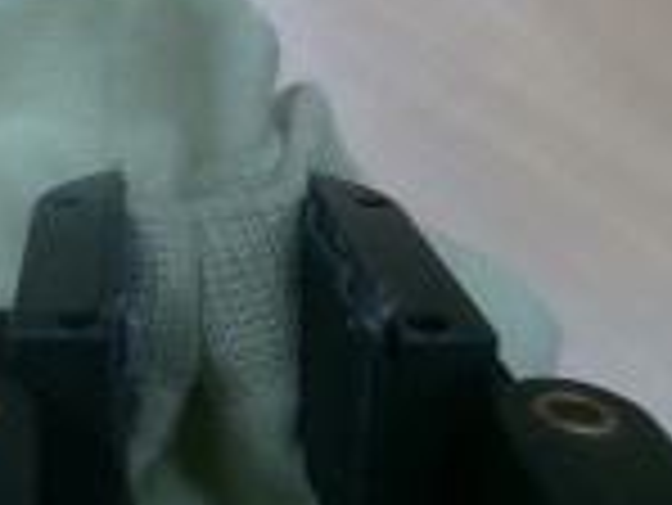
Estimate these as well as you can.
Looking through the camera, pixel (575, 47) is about 16 centimetres away.
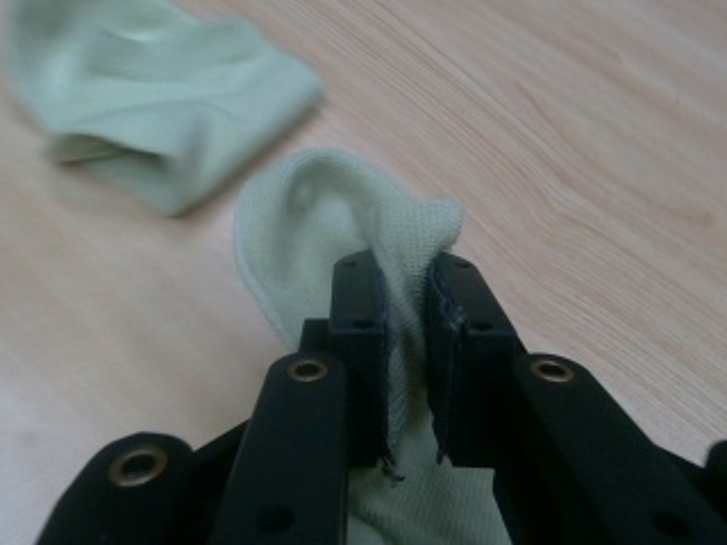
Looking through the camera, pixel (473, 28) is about 24 centimetres away.
